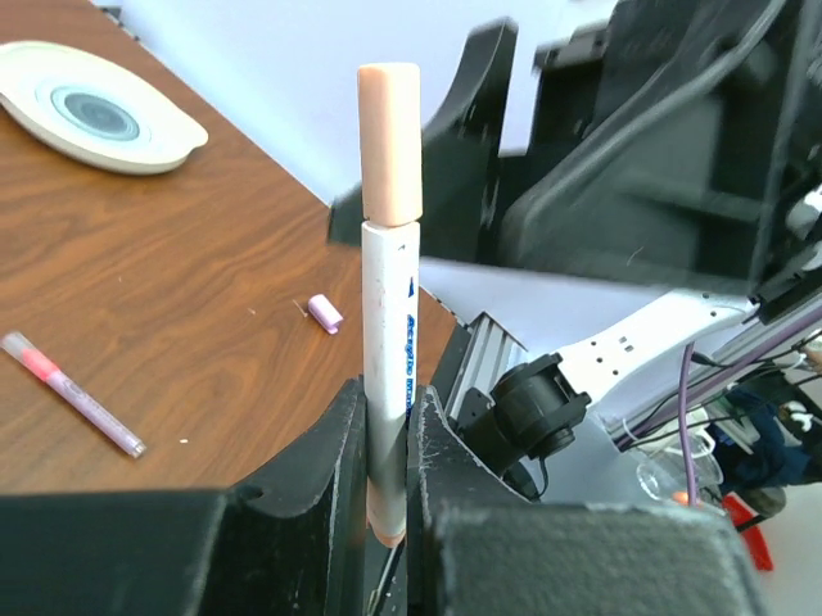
Toward the white pen at (389,86): must the lilac pen at (18,347) shift left or right in the frame?
=> Right
What is the camera-frame offset (left/right, up/down, forward/back) of the lilac pen at (18,347) relative to the lilac cap at (321,308)? Answer in centimetres. A rough figure will do.
=> Left 16 centimeters, down 3 centimeters, back 22 centimeters
Looking at the white pen at (389,86), would the lilac pen at (18,347) have to come closer to the camera or go farther from it to end up there?
=> Closer
Is the white pen at (389,86) thinner than 3 centimeters in width? Reply YES or NO.
=> YES
